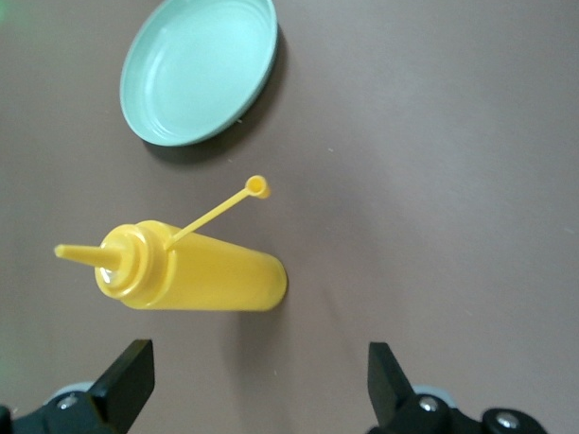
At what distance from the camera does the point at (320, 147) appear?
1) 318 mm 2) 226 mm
1
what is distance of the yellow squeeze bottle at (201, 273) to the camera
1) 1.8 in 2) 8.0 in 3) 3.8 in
2
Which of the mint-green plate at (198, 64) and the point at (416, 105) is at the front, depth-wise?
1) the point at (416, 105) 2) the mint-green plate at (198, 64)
1
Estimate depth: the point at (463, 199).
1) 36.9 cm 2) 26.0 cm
2
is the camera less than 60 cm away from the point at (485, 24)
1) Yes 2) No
1
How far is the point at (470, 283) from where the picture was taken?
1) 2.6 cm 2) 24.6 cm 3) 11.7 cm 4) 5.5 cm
2
